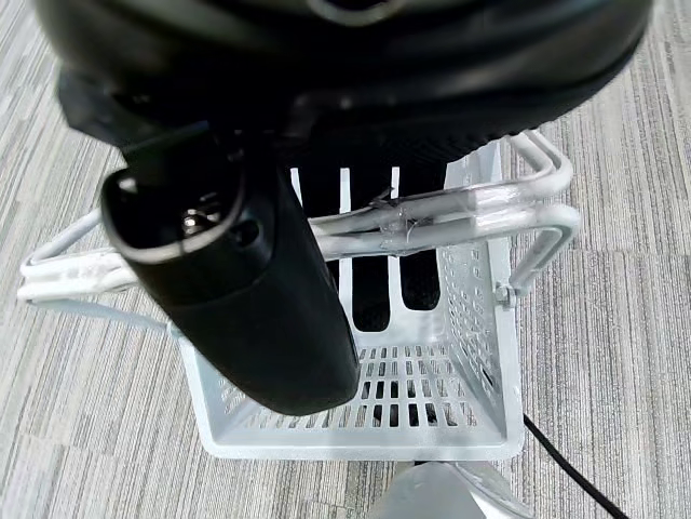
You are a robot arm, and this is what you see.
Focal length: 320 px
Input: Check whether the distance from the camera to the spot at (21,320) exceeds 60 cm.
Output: yes
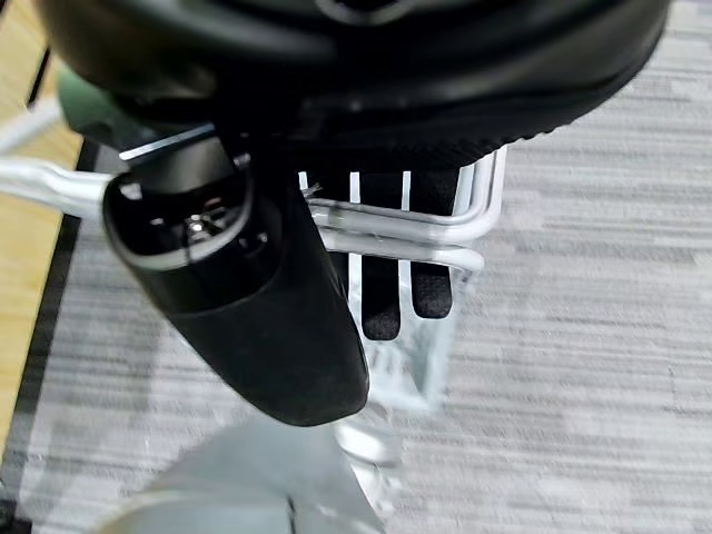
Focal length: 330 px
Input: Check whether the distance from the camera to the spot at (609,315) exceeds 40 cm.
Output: yes
